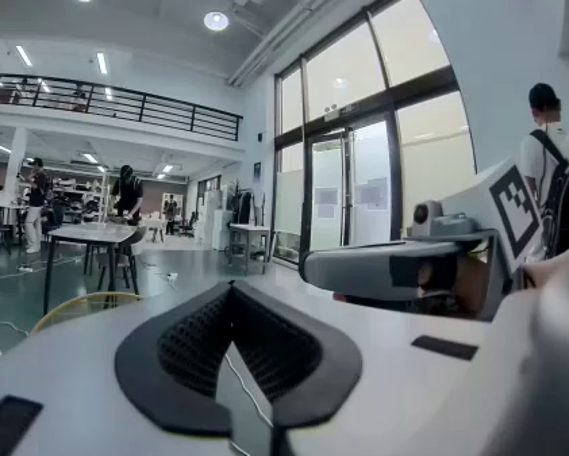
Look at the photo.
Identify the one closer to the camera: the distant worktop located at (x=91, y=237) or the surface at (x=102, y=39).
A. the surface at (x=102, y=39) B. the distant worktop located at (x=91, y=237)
B
